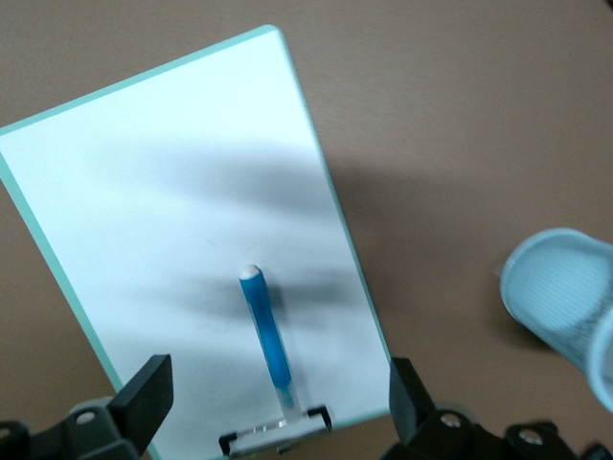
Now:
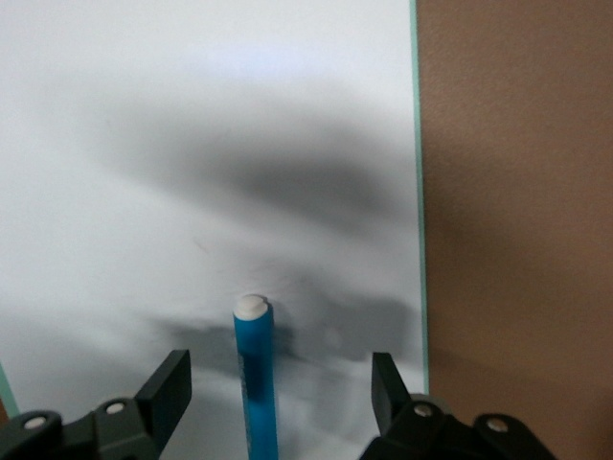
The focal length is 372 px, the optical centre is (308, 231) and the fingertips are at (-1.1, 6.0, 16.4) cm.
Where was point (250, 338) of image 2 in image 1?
[252, 291]
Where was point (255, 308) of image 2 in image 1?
[250, 271]
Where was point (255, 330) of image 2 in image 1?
[253, 285]
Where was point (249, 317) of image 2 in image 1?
[248, 277]
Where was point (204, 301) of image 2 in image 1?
[219, 275]
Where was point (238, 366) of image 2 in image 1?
[249, 309]
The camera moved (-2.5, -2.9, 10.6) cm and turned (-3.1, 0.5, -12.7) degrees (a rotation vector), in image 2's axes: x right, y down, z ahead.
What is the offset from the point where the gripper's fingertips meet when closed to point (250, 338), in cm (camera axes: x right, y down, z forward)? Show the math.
Match in image 1: (252, 291)
Lens distortion: small
Without the rotation = (252, 291) rotated by (3.1, -0.5, 12.7) degrees = (240, 257)
Shift in y = 257 − 338 = -81 px
Pixels from centre = 257 − 231 = 26 px
Depth = (focal length × move down − pixels from centre × move ahead) ÷ shift = (372 × (-2.9) − 26 × 10.6) ÷ (-81) = (-1078.8 − 275.6) ÷ (-81) = -1354.4 ÷ (-81) = 16.7 cm
Right of the camera = (x − centre x) × depth ÷ focal length = (250 − 308) × 16.7 ÷ 372 = -2.6 cm
Down from the camera = (y − centre y) × depth ÷ focal length = (338 − 231) × 16.7 ÷ 372 = 4.8 cm
Offset = (right, down, depth) − fingertips = (-2.6, 4.8, 16.7) − (-1.1, 6.0, 16.4) = (-1.5, -1.2, 0.3) cm
Would closing now pinch that exact spot? maybe
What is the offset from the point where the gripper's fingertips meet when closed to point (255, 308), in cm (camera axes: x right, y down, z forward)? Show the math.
Match in image 1: (250, 271)
Lens distortion: small
Without the rotation = (250, 271) rotated by (3.1, -0.5, 12.7) degrees = (242, 237)
Shift in y = 237 − 308 = -71 px
Pixels from centre = 237 − 231 = 6 px
Depth = (focal length × move down − pixels from centre × move ahead) ÷ shift = (372 × (-2.9) − 6 × 10.6) ÷ (-71) = (-1078.8 − 63.6) ÷ (-71) = -1142.4 ÷ (-71) = 16.1 cm
Right of the camera = (x − centre x) × depth ÷ focal length = (255 − 308) × 16.1 ÷ 372 = -2.3 cm
Down from the camera = (y − centre y) × depth ÷ focal length = (308 − 231) × 16.1 ÷ 372 = 3.3 cm
Offset = (right, down, depth) − fingertips = (-2.3, 3.3, 16.1) − (-1.1, 6.0, 16.4) = (-1.2, -2.7, -0.3) cm
Would closing now pinch that exact spot? no
